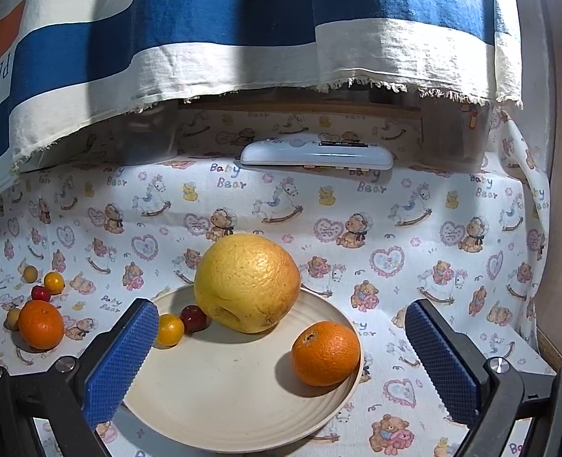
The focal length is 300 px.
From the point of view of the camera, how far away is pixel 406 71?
0.178m

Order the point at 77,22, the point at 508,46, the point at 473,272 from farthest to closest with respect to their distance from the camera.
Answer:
1. the point at 473,272
2. the point at 77,22
3. the point at 508,46

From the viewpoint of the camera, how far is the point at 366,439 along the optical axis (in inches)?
6.17

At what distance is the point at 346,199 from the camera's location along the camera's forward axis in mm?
276

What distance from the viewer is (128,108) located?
0.234 meters

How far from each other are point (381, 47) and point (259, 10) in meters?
0.151

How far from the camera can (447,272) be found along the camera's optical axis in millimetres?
271

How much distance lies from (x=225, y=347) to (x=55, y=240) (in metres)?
0.291

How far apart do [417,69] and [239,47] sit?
0.536 ft

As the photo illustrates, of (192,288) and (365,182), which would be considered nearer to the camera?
(365,182)

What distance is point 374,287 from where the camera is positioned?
30.0 cm

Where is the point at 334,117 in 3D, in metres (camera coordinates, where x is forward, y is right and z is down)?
(0.378, 0.073, -0.149)

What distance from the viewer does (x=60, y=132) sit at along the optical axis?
204mm

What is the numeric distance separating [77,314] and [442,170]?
0.424 meters

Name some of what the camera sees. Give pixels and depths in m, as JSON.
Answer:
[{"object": "mandarin", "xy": [325, 353], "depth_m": 0.187}, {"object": "cream plate", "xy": [234, 412], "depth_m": 0.178}, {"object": "red cherry tomato", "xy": [191, 318], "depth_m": 0.255}, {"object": "white remote", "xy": [318, 153], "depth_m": 0.257}, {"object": "big yellow grapefruit", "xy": [247, 281], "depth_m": 0.221}, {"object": "small yellow tomato", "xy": [170, 330], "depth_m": 0.231}]

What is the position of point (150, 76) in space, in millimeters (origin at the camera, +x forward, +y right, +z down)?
(198, -104, -120)

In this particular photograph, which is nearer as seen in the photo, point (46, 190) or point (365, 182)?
point (365, 182)

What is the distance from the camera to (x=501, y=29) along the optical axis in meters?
0.149
